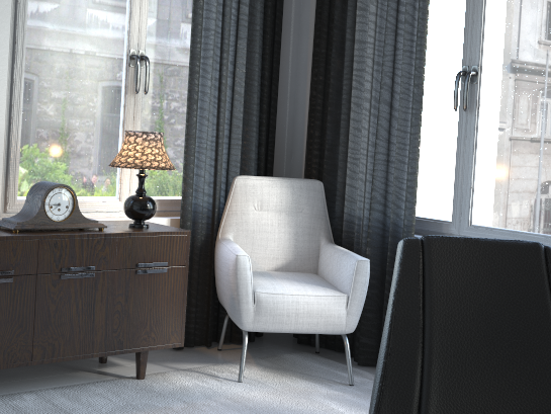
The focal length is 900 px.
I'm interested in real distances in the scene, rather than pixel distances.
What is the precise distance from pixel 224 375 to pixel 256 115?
124 cm

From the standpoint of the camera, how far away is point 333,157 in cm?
438

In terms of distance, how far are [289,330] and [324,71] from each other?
1.33 metres

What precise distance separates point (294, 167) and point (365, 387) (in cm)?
132

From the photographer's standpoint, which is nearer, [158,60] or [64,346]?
[64,346]

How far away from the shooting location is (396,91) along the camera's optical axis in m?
4.10

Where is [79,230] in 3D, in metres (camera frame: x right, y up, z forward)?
(-0.76, -0.09, 3.44)

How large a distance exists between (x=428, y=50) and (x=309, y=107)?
67 cm

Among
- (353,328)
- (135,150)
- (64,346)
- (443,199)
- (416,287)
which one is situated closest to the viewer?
(416,287)

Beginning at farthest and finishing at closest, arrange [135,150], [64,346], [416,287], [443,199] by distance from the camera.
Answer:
[443,199], [135,150], [64,346], [416,287]

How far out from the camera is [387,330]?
2053 millimetres

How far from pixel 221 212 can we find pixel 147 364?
33.0 inches

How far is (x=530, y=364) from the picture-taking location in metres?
2.06

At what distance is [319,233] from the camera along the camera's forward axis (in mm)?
4282

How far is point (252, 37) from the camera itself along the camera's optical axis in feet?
14.0

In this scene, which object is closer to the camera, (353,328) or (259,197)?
(353,328)

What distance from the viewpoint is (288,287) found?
3797 mm

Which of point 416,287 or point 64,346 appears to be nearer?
point 416,287

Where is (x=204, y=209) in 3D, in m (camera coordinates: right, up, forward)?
(-0.33, -0.01, 4.21)

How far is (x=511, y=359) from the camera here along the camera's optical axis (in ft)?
6.75

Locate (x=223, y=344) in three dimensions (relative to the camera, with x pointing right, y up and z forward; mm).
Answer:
(-252, -662, 4377)

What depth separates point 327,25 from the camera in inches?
172

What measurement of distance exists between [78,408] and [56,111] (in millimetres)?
1279
